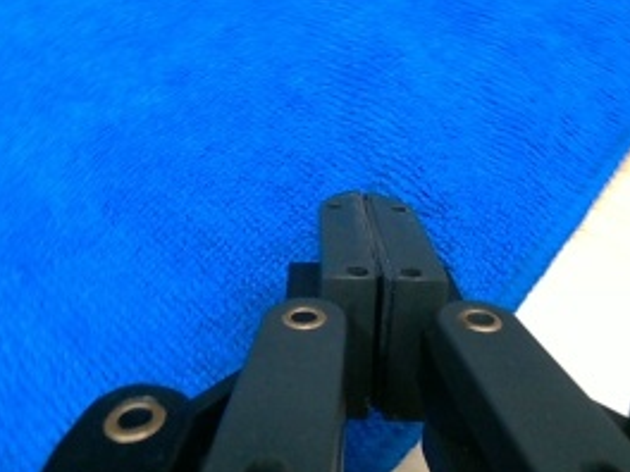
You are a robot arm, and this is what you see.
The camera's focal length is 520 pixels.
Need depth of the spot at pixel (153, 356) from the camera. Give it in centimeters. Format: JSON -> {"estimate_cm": 10.9}
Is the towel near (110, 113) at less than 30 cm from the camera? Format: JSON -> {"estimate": true}
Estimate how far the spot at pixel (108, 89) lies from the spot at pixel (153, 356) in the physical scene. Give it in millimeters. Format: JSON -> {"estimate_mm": 92}
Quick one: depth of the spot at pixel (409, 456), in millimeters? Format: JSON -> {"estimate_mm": 92}
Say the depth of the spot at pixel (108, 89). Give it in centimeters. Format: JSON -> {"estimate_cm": 15.9}
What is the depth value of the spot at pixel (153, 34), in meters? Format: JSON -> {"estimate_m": 0.168}
